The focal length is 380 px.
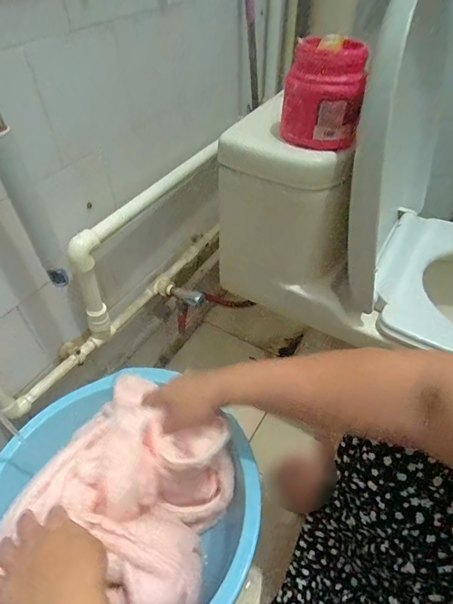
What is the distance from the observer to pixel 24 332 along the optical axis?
1.954 feet

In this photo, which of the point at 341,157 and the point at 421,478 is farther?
the point at 341,157

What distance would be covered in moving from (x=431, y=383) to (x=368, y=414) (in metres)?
0.06

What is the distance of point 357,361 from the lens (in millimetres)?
363

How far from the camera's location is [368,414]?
1.170 ft

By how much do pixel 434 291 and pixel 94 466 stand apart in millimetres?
754

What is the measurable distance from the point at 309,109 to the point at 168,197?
1.173ft

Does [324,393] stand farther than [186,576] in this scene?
No

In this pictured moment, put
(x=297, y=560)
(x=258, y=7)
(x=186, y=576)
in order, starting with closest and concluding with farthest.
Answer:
1. (x=186, y=576)
2. (x=297, y=560)
3. (x=258, y=7)

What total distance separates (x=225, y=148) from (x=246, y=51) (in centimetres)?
42.1

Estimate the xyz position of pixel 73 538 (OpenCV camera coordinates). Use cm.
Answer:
(-13.5, 20.9, 33.9)

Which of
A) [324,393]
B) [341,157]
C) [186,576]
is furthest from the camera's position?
[341,157]

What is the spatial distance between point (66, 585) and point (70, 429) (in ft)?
0.96

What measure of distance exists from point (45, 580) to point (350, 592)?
37.2 cm

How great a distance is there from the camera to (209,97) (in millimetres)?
850

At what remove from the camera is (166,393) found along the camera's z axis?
455 millimetres

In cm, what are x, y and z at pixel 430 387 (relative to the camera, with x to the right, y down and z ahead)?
(17.3, 7.2, 32.4)

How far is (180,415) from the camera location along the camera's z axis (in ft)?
1.48

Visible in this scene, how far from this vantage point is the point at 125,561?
0.41 m

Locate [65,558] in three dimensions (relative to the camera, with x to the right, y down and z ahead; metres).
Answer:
(-0.135, 0.215, 0.321)

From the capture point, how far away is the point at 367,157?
0.44m

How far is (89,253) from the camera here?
22.84 inches

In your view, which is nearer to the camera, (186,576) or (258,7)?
(186,576)
